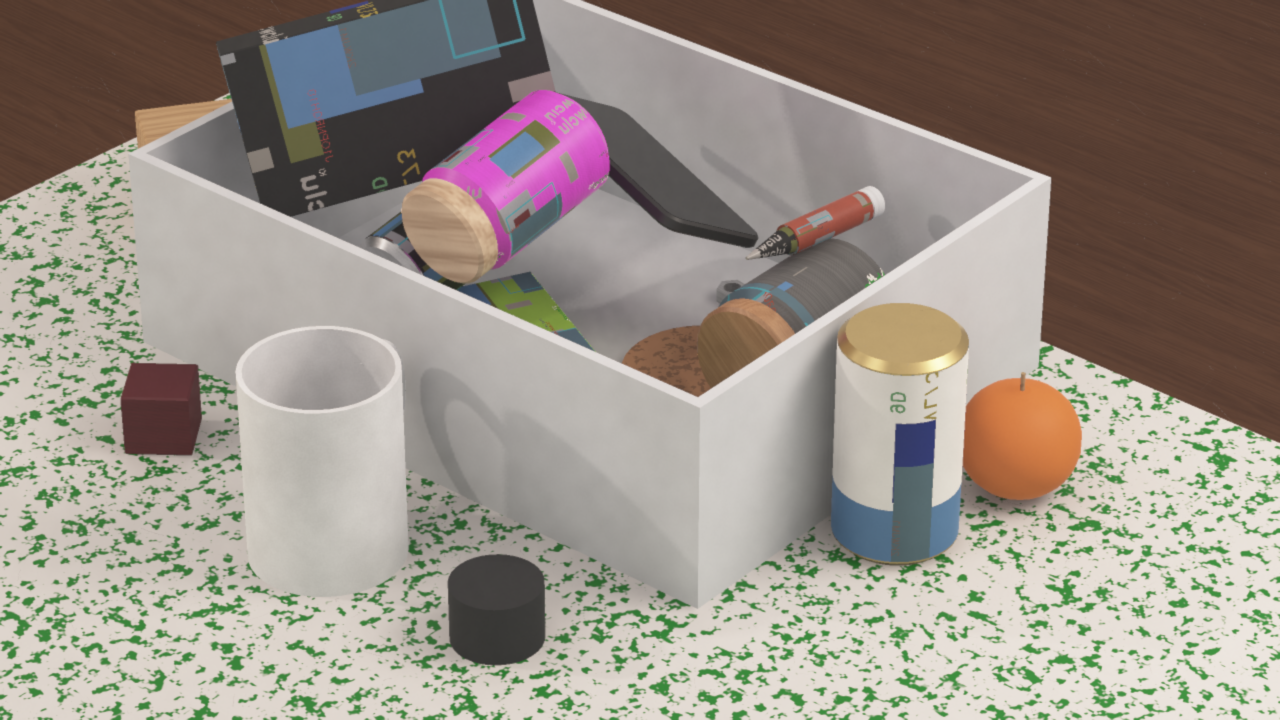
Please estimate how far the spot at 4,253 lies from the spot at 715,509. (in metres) 0.54
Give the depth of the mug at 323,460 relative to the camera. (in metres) 1.86
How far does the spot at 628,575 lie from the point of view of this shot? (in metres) 1.92
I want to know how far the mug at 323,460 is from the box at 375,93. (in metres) 0.27
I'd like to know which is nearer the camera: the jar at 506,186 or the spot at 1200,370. jar at 506,186
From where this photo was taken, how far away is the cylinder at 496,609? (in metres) 1.84
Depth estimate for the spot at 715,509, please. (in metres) 1.87
